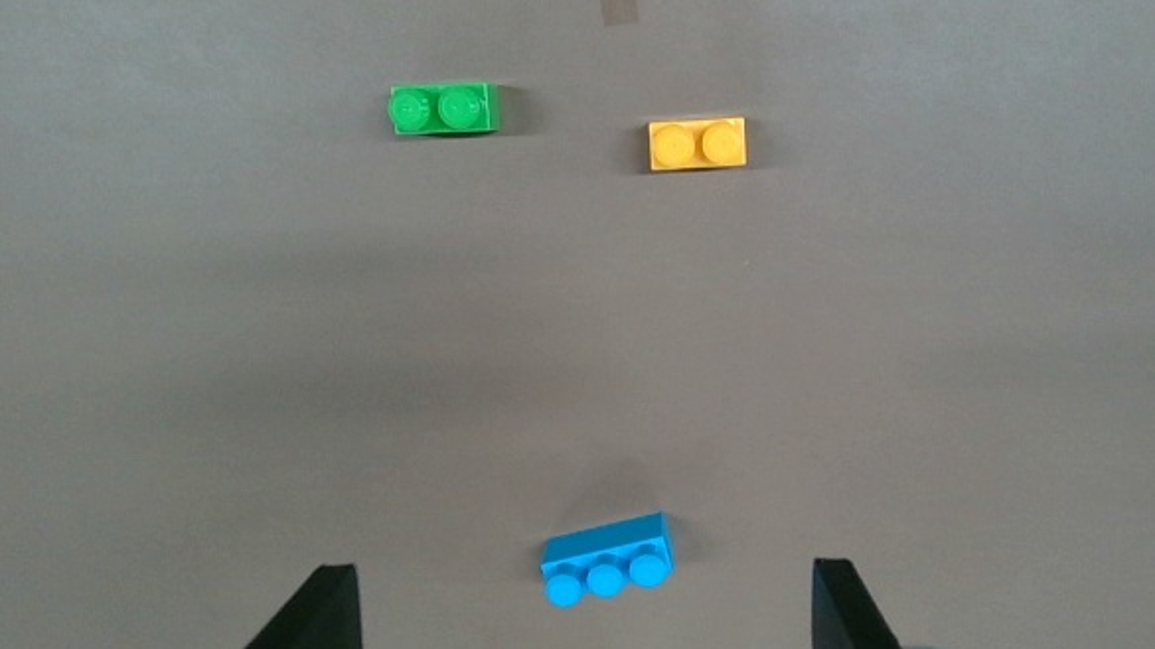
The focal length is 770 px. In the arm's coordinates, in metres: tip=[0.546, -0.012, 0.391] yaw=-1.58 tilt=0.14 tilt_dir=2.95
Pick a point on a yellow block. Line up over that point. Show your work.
Yellow block: pixel (695, 146)
Where the gripper would land: (637, 249)
Error right in the picture ~ 0.040 m
Error up in the picture ~ 0.074 m
Picture right, in the arm's axes = (cos(yaw), sin(yaw)) = (cos(-1.58), sin(-1.58)) = (-0.009, -1.000)
Picture up, in the arm's axes = (-sin(yaw), cos(yaw)) = (1.000, -0.009)
Move = error right * picture right + error up * picture up = 0.040 * (-0.009, -1.000) + 0.074 * (1.000, -0.009) = (0.074, -0.041) m
New position = tip + move = (0.546, -0.012) + (0.074, -0.041) = (0.620, -0.053) m
Length of the move = sqrt(0.074**2 + (-0.041)**2) = 0.085 m
Lined up before moving (within 0.02 m)? 0.085 >= 0.02, so no
